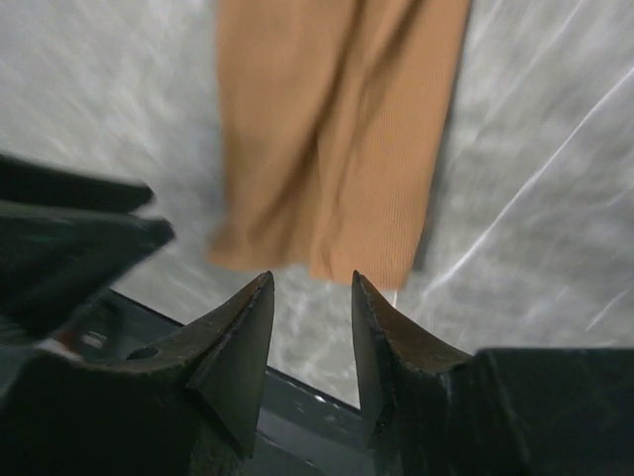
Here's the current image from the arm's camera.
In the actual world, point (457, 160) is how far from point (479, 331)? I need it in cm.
Somewhere around 10.8 centimetres.
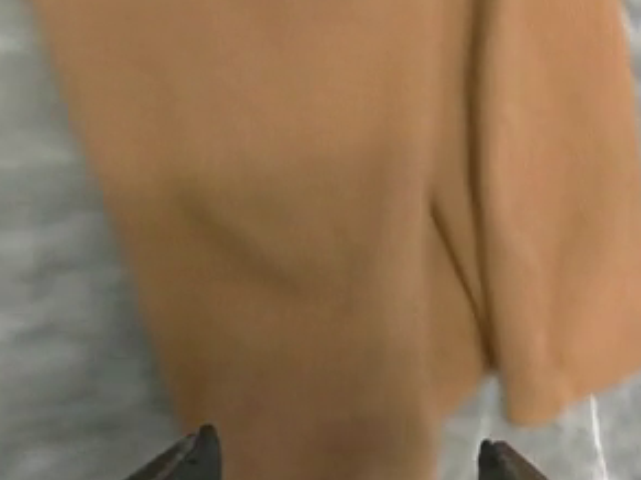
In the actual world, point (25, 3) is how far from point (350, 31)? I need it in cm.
Somewhere around 7.3 centimetres.
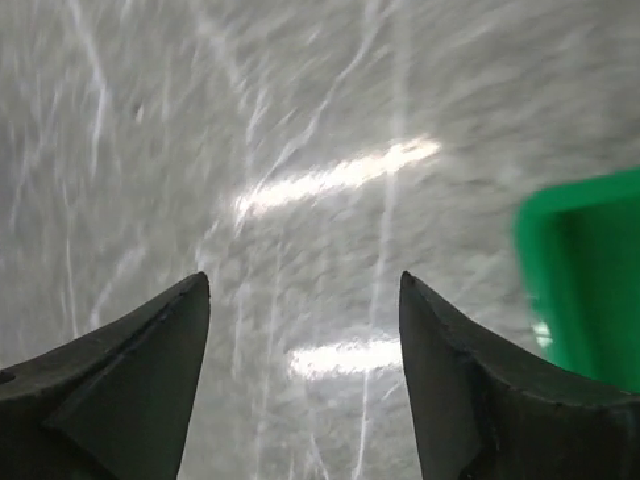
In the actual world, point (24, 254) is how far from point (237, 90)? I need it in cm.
Somewhere around 28.2 centimetres.
